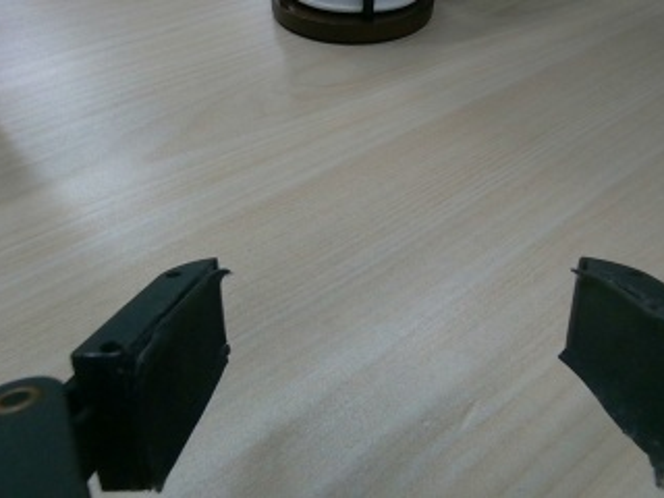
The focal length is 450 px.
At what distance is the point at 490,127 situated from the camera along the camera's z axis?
8.35 inches

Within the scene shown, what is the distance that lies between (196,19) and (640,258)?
0.287m

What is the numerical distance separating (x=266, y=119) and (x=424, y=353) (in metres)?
0.139

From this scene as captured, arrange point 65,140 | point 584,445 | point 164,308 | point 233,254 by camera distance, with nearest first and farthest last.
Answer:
point 164,308
point 584,445
point 233,254
point 65,140

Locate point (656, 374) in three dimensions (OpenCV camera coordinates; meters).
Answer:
(0.054, 0.021, 0.070)

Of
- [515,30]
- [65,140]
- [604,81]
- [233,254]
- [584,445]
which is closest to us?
[584,445]

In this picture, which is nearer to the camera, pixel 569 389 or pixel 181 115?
pixel 569 389

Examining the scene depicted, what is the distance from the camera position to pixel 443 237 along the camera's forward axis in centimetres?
16.7

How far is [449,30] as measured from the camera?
0.280m

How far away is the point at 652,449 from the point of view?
2.83 inches

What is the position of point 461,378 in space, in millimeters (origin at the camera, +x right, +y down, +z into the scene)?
(38, 38, 131)

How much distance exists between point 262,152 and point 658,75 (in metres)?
0.227

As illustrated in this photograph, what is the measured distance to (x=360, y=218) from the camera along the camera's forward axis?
175mm

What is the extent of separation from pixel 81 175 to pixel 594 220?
8.30 inches

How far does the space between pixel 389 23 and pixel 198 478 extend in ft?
0.820

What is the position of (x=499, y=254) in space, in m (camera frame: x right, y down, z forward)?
(0.061, 0.002, 0.161)

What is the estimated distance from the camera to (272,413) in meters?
0.126

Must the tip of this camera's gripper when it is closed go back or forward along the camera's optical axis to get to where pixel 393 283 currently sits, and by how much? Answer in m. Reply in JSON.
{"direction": "forward", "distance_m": 0.041}

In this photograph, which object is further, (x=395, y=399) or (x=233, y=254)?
(x=233, y=254)

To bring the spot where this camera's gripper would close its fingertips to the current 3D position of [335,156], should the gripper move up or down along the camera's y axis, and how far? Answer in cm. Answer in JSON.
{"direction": "up", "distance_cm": 4.8}

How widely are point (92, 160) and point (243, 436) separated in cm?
14.3

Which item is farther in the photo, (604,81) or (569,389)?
(604,81)

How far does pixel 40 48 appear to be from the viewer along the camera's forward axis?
0.891ft

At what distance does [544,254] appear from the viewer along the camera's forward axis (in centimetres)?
16.1

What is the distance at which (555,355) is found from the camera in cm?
13.4

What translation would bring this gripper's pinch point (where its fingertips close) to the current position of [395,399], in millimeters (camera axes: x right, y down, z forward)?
(1, 35, 15)

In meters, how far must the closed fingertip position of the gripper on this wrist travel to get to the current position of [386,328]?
0.035
